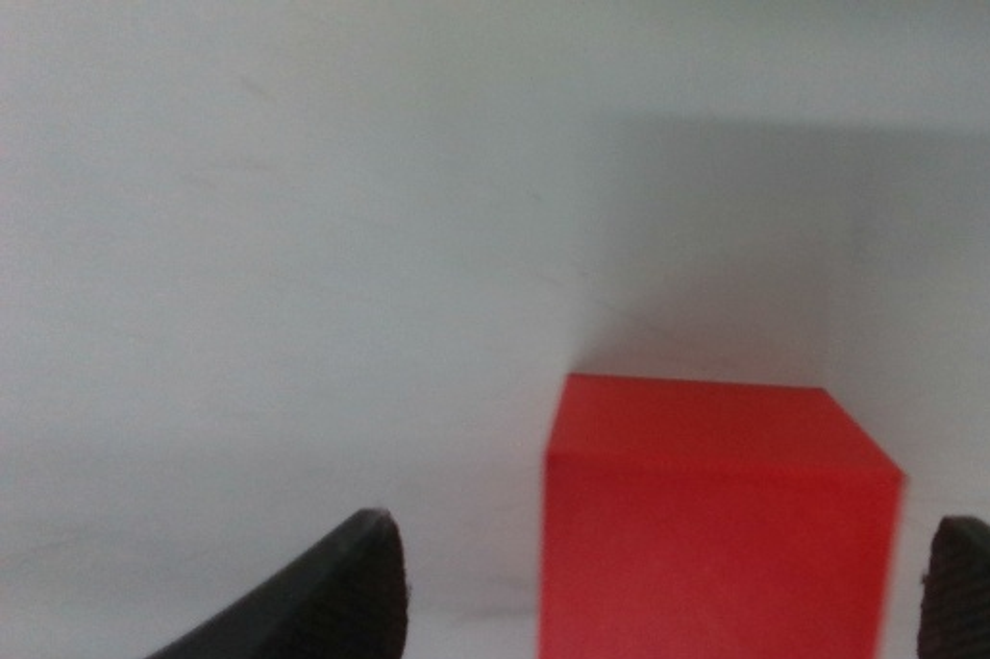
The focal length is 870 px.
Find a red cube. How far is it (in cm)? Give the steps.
Pixel: (721, 529)
Opposite edges: (543, 531), (893, 543)
Span in pixels = sqrt((893 - 543)^2 + (543 - 531)^2) = 350 px
Physical span: about 4.9 cm
Distance from the camera = focal length * physical span / span in pixels = 870 * 4.9 / 350 = 12.2 cm
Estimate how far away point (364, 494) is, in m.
0.16
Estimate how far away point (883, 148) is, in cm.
15.2
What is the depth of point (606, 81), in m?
0.15
